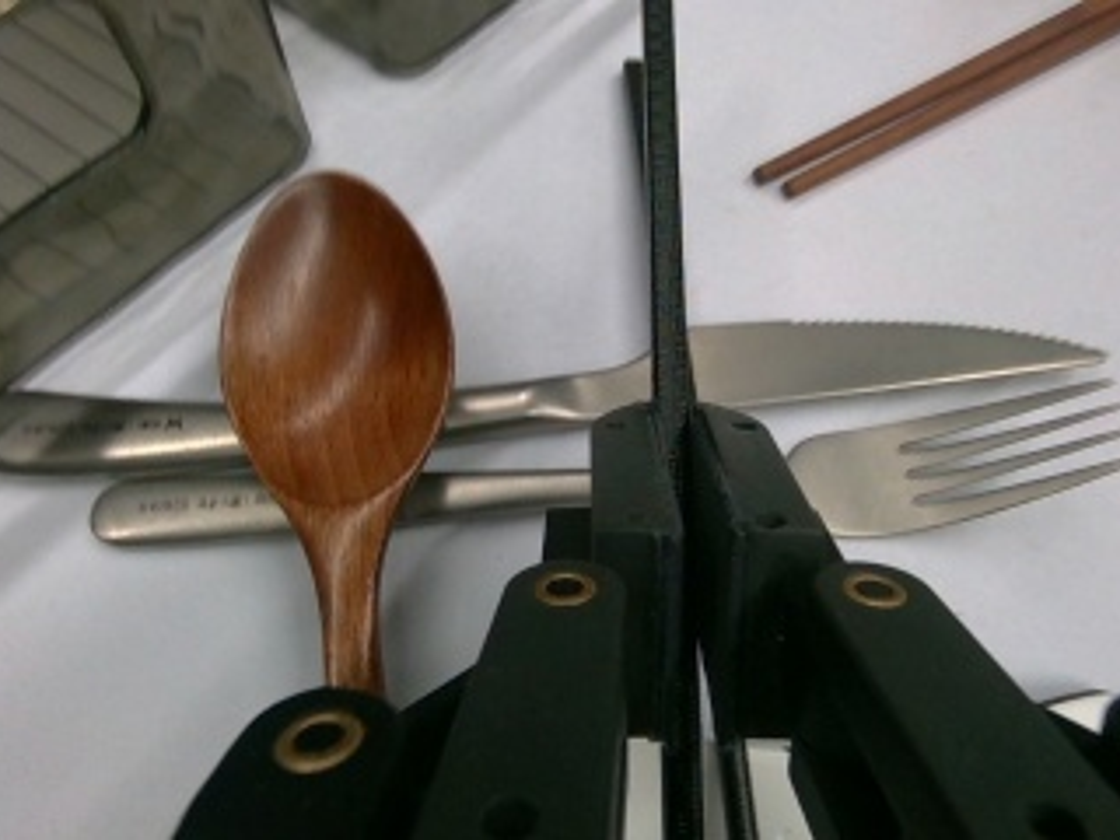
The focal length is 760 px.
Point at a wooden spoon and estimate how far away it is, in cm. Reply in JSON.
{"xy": [337, 351], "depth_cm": 14.5}
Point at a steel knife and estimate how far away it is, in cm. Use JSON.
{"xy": [841, 358], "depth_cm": 16.5}
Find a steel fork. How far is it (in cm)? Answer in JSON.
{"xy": [946, 463], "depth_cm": 16.1}
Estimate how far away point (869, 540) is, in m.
0.152
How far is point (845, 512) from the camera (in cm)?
15.2
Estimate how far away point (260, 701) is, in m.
0.130
